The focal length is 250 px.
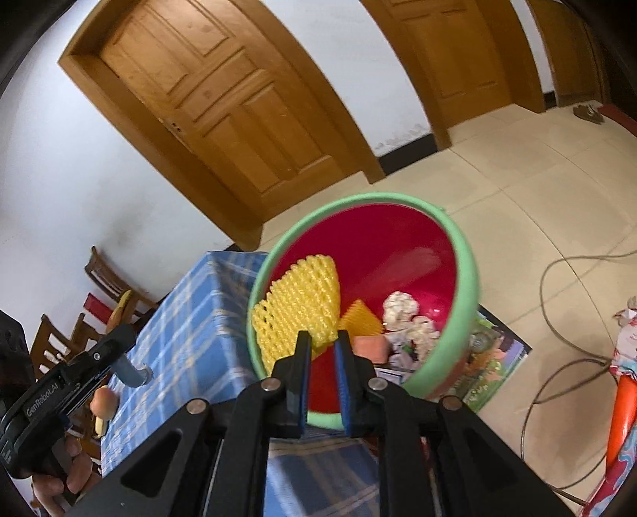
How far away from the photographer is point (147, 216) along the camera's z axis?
125.5 centimetres

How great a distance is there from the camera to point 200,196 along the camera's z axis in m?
1.212

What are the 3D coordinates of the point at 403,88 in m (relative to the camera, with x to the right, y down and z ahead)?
(0.405, -0.894, 0.856)

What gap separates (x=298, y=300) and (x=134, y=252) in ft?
6.206

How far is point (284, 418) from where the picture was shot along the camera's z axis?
0.219 feet

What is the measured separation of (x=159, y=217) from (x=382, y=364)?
152.5 centimetres

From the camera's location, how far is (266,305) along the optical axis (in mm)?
154

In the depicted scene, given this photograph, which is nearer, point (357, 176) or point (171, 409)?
point (171, 409)

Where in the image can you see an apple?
[102, 400]

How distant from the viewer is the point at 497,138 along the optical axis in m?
0.908

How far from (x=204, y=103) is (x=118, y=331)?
1.438 m

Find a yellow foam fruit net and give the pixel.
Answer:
[299, 308]

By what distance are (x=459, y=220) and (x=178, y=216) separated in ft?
4.901

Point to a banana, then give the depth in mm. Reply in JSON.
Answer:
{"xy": [120, 310], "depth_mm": 1365}

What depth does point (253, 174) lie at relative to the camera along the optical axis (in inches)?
55.10

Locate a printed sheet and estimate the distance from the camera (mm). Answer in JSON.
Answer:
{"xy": [498, 358], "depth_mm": 297}

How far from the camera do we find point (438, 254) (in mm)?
255

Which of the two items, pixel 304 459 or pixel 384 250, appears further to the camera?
pixel 384 250

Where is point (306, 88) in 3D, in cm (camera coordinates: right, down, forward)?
(-6.6, -99.1, 101.4)

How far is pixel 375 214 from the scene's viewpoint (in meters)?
0.276
